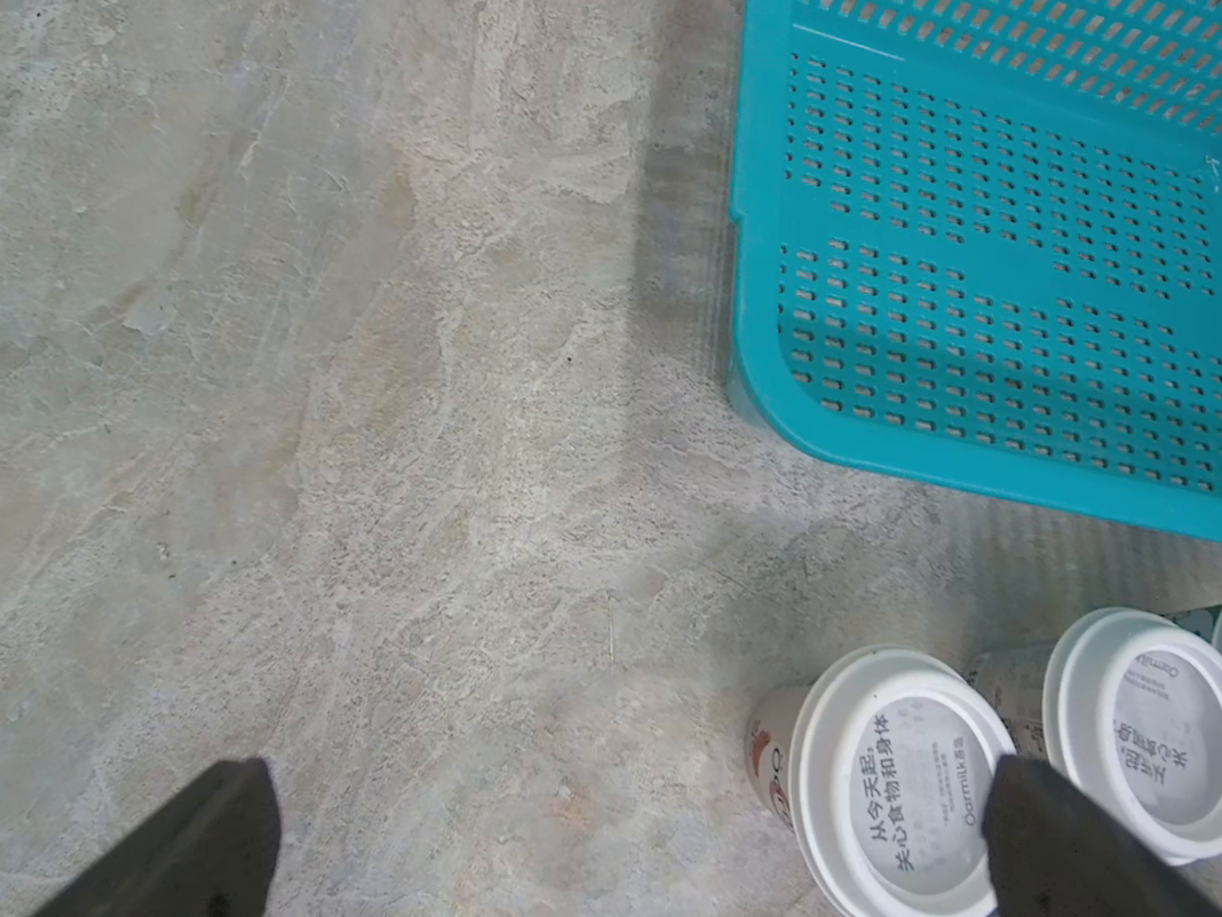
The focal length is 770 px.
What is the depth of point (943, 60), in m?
0.384
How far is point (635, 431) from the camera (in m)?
0.302
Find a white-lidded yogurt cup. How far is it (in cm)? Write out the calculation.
Location: (874, 752)
Opposite edges: (803, 855), (1002, 724)
Span in the image = sqrt((1002 - 803)^2 + (855 - 724)^2) = 238 px
Physical span ≈ 6.9 cm
Depth = focal length * physical span / span in the image = 770 * 6.9 / 238 = 22.3 cm
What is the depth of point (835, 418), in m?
0.212
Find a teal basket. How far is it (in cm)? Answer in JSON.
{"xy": [1149, 266], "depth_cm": 38.9}
